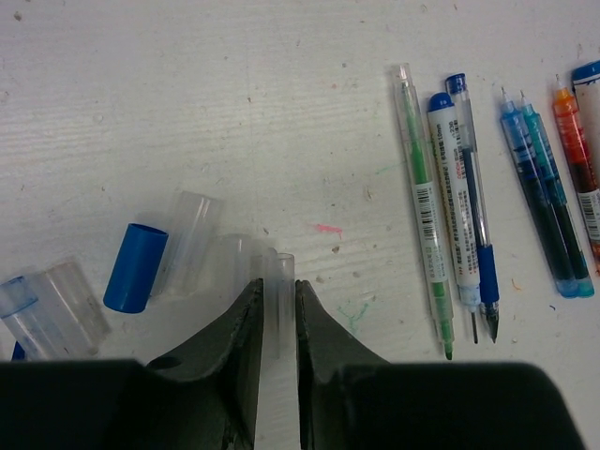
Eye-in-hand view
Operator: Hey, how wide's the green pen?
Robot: 12 mm
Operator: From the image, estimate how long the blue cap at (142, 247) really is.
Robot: 31 mm
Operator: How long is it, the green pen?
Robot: 141 mm
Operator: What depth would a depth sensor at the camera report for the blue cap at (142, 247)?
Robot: 130 mm
